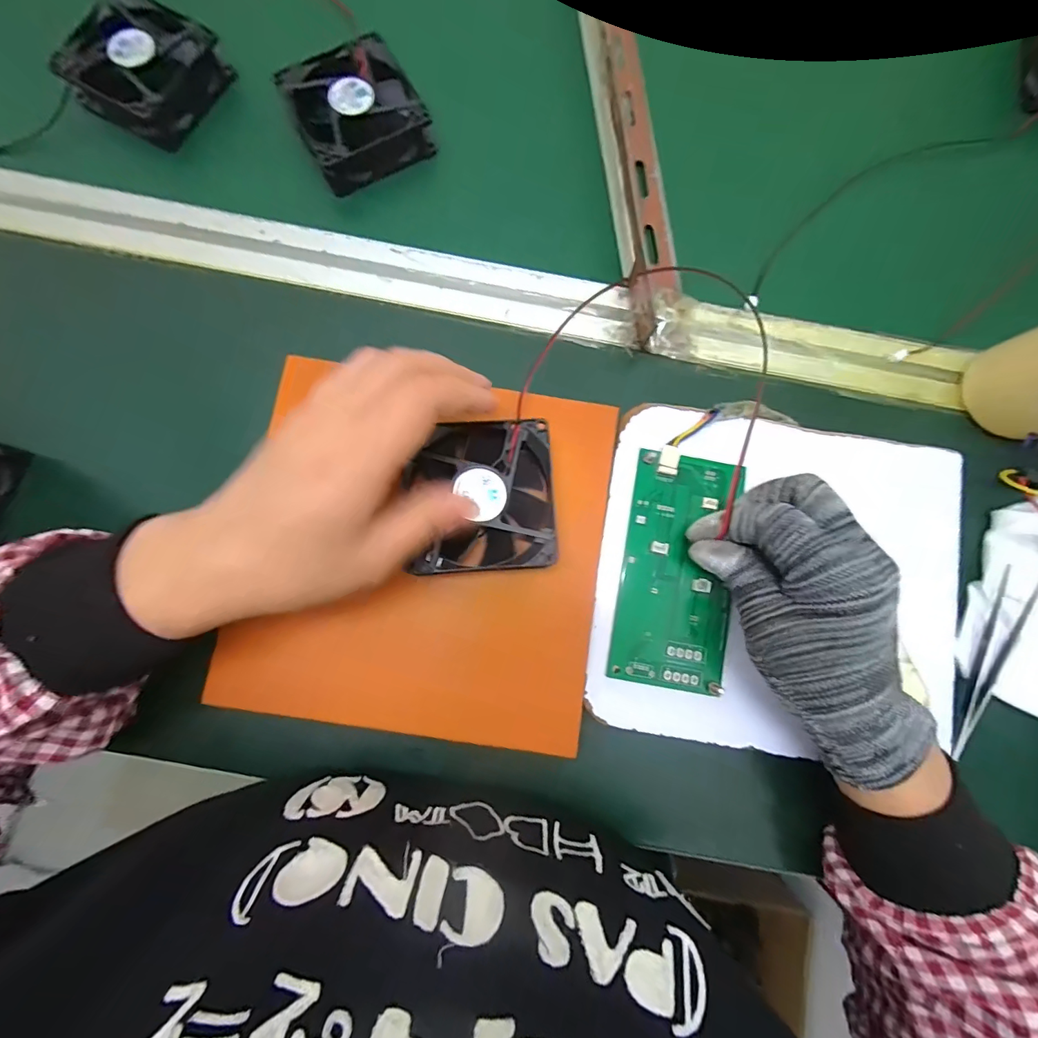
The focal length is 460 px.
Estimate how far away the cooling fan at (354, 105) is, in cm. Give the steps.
Endpoints: (328, 50), (389, 177)
Physical span ≈ 9.7 cm
Span in the image = √((389 − 328)² + (177 − 50)²) = 141 px
Depth = focal length × physical span ÷ span in the image = 460 × 9.7 ÷ 141 = 31.6 cm
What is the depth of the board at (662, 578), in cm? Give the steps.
Endpoints: (697, 458), (661, 688)
Physical span ≈ 13.4 cm
Span in the image = √((697 − 661)² + (688 − 458)²) = 233 px
Depth = focal length × physical span ÷ span in the image = 460 × 13.4 ÷ 233 = 26.5 cm
